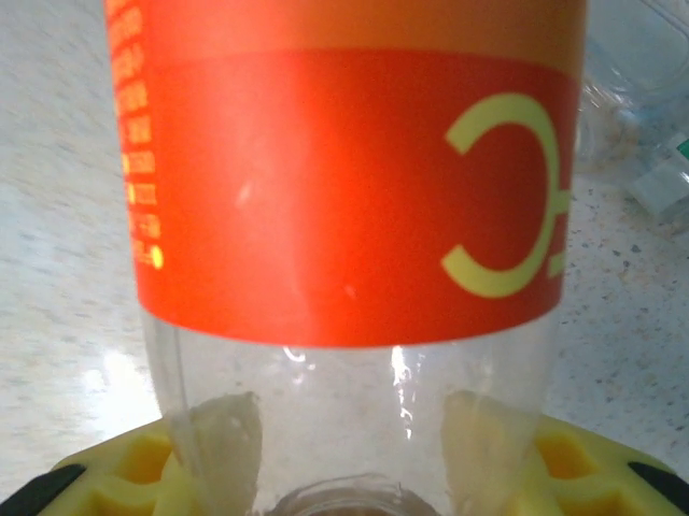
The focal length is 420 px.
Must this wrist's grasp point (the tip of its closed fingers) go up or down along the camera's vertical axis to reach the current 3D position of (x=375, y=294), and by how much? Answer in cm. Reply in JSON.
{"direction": "up", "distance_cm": 3.1}

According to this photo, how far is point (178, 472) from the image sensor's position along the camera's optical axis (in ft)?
0.200

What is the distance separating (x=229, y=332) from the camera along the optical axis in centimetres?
5.7

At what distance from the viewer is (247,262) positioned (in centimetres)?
5.5

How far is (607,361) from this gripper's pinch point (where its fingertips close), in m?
0.154

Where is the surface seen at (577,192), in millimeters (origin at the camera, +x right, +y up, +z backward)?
(117, 35, -212)

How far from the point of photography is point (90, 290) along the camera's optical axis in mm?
235

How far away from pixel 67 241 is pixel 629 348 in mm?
303

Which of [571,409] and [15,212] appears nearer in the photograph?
[571,409]

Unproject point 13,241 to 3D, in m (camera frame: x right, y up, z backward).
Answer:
(-0.200, 0.013, -0.251)

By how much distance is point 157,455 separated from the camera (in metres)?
0.066

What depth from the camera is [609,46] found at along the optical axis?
0.749ft

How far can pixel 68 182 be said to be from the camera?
0.839ft

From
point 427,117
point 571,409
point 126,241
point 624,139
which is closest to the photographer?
point 427,117

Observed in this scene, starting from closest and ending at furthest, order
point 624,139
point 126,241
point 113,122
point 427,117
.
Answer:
point 427,117 < point 624,139 < point 126,241 < point 113,122

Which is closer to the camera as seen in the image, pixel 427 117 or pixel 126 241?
pixel 427 117

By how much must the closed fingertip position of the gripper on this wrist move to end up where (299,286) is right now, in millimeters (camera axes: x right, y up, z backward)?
(-7, 32, 39)

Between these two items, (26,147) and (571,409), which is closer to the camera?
(571,409)

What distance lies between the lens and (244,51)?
50 millimetres

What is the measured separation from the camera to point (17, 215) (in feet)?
0.836

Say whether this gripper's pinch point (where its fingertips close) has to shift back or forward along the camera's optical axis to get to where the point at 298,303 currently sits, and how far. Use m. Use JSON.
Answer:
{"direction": "back", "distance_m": 0.039}

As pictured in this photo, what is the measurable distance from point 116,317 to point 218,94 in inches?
8.43

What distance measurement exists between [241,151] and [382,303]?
0.026 m

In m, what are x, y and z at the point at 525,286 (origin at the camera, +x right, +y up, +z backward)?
(0.026, -0.004, -0.062)

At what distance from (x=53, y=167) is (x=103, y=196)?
1.75 inches

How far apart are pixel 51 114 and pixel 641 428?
373mm

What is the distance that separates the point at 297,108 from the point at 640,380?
0.207 m
